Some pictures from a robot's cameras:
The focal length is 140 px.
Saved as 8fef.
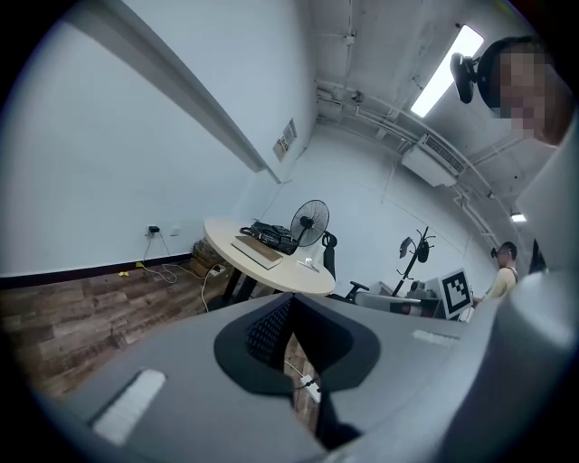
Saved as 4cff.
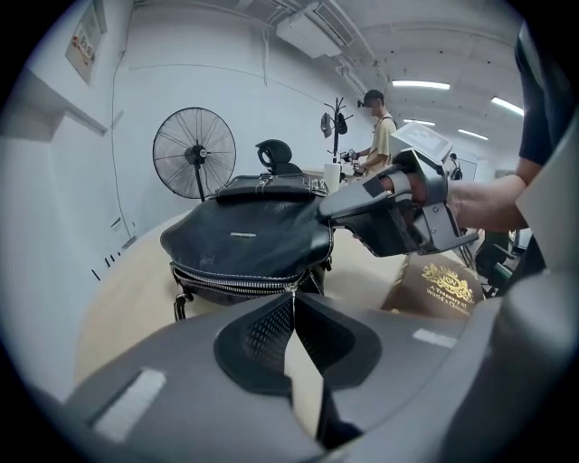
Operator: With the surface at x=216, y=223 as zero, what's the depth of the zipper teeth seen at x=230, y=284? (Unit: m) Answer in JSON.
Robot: {"estimate_m": -0.07}
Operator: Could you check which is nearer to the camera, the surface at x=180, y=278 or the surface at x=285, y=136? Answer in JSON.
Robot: {"estimate": "surface at x=180, y=278"}
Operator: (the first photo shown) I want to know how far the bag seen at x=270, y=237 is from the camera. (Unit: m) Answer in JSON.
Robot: {"estimate_m": 0.86}
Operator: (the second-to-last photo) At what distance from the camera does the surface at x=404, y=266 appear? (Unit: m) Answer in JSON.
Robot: {"estimate_m": 2.03}
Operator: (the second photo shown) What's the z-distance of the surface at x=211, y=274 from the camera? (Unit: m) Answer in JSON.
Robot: {"estimate_m": 0.13}
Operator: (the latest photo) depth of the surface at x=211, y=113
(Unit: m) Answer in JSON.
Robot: {"estimate_m": 0.81}
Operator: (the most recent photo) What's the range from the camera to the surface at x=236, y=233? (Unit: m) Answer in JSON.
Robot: {"estimate_m": 0.17}
